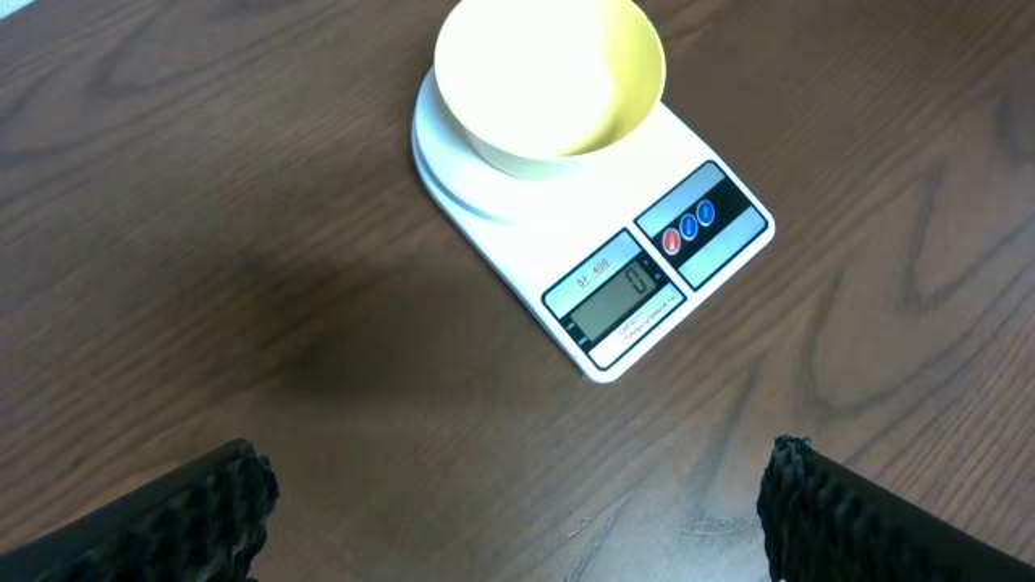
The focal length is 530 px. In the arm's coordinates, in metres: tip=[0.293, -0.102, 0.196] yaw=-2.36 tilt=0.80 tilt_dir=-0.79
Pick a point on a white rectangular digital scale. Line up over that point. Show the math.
White rectangular digital scale: pixel (612, 241)
Spot straight below the gripper: (518, 477)
Gap right in the image ≈ 0.053 m
Gap up in the image ≈ 0.130 m
Image right, in the arm's axes = (cos(yaw), sin(yaw)) = (cos(-2.36), sin(-2.36)) = (-0.710, -0.704)
Image up, in the arm's axes = (-sin(yaw), cos(yaw)) = (0.704, -0.710)
Move = gap right × image right + gap up × image up = 0.053 × (-0.710, -0.704) + 0.130 × (0.704, -0.710) = (0.054, -0.130) m
Target = tip + move = (0.293, -0.102) + (0.054, -0.130) = (0.347, -0.232) m
Distance to move = √(0.054² + (-0.130)²) = 0.141 m
Lined up to begin with (within 0.02 m)? 0.141 ≥ 0.02, so no
